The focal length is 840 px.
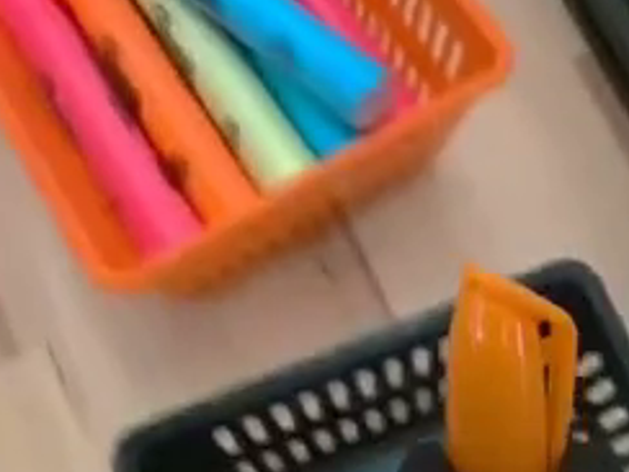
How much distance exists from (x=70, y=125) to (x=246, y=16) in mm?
60

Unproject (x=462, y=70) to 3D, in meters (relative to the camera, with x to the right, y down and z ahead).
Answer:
(0.039, -0.042, 0.219)

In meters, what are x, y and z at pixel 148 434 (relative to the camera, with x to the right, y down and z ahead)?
(-0.034, 0.041, 0.176)

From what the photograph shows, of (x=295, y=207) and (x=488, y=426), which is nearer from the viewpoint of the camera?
(x=488, y=426)

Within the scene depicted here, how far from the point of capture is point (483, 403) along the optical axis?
0.311 ft

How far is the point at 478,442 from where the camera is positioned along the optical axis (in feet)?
0.312

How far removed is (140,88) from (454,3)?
94mm

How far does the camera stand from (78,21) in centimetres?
26.7

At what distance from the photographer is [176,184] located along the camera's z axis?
0.244 metres

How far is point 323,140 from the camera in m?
0.237

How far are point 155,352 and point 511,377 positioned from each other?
16.1cm

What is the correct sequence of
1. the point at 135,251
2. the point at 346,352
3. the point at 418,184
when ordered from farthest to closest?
the point at 418,184 > the point at 135,251 > the point at 346,352

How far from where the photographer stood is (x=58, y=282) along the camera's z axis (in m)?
0.250

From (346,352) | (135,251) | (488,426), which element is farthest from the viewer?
(135,251)

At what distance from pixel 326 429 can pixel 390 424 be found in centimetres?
2.0

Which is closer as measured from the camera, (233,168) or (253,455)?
(253,455)

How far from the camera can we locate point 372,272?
0.801ft

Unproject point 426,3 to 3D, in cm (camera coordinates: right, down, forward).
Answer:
(3.0, -6.0, 22.5)

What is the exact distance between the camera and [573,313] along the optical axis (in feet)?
0.610

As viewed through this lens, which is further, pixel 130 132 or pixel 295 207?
pixel 130 132

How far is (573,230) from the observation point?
0.802ft

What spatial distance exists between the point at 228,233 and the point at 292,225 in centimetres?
3.2
